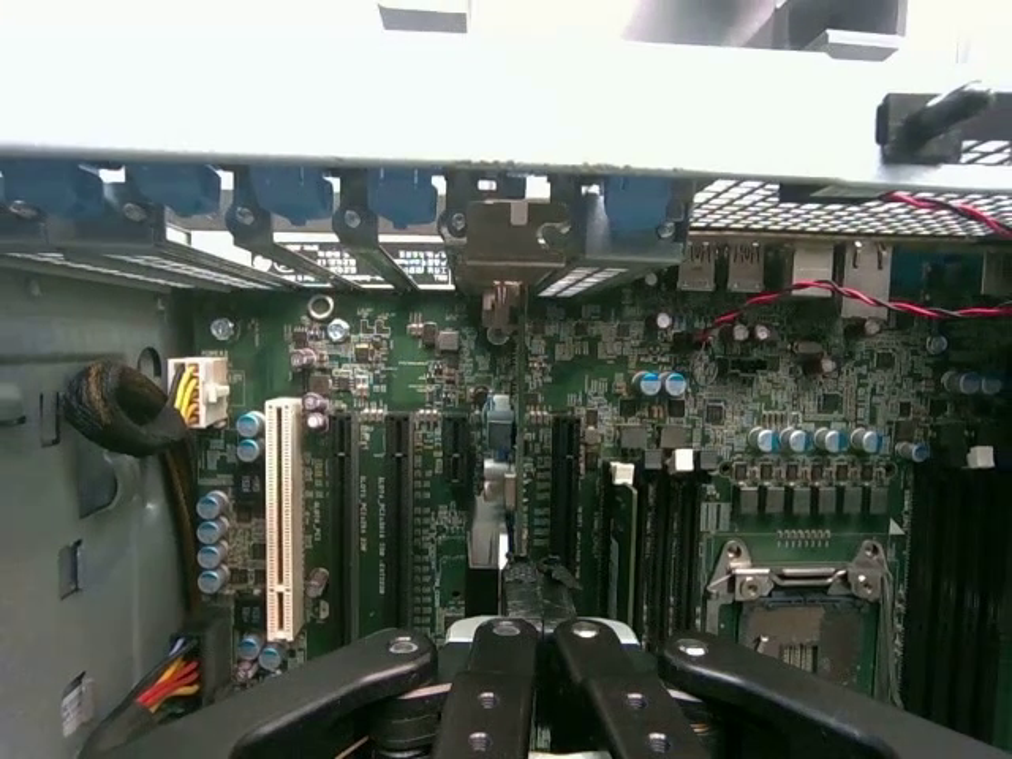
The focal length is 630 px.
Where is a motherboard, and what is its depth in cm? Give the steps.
Location: (701, 470)
Opposite edges: (200, 457), (915, 475)
Size in pixels = √((915 − 200)² + (475 − 457)²) = 715 px
True size ≈ 27.4 cm
Distance from the camera = focal length × true size ÷ size in pixels = 630 × 27.4 ÷ 715 = 24.1 cm
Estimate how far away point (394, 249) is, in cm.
13.1
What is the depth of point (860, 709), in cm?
8.4
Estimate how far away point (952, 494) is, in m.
0.24
